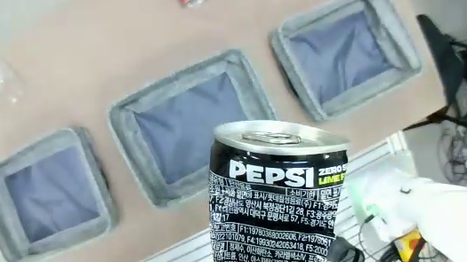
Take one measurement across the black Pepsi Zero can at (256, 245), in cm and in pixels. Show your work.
Actual span: about 4.1 cm
Endpoints: (211, 242), (327, 251)
Apparent span = sqrt((327 - 211)^2 + (251 - 242)^2) = 116 px
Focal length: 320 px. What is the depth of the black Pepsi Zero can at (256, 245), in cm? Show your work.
Depth = focal length * actual span / apparent span = 320 * 4.1 / 116 = 11.3 cm
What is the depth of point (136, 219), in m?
0.66
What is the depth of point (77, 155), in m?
0.61
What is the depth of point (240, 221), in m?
0.10
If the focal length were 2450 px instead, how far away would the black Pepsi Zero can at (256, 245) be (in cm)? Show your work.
Depth = focal length * actual span / apparent span = 2450 * 4.1 / 116 = 86.6 cm
